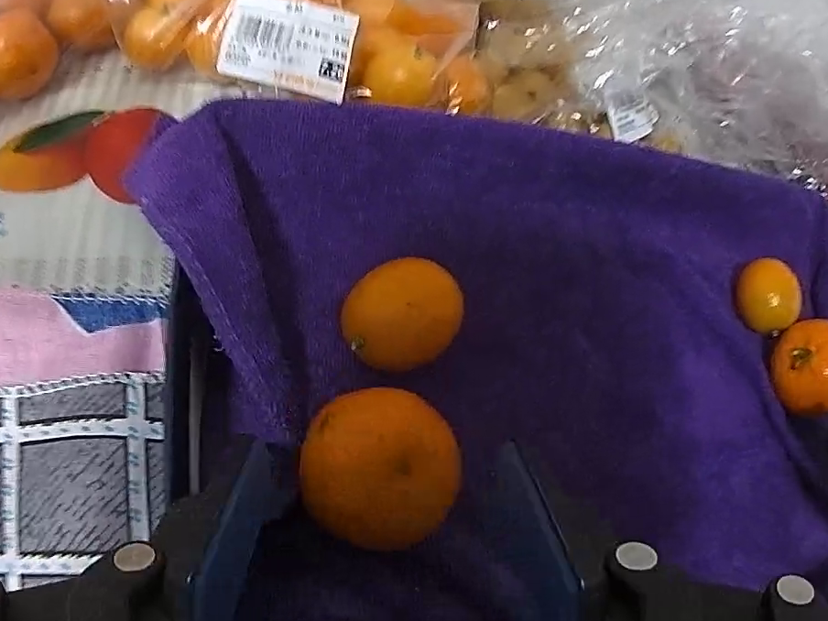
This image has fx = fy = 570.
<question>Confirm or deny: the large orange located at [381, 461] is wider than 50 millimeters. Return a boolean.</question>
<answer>False</answer>
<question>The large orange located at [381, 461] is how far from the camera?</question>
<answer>Around 127 millimeters.</answer>
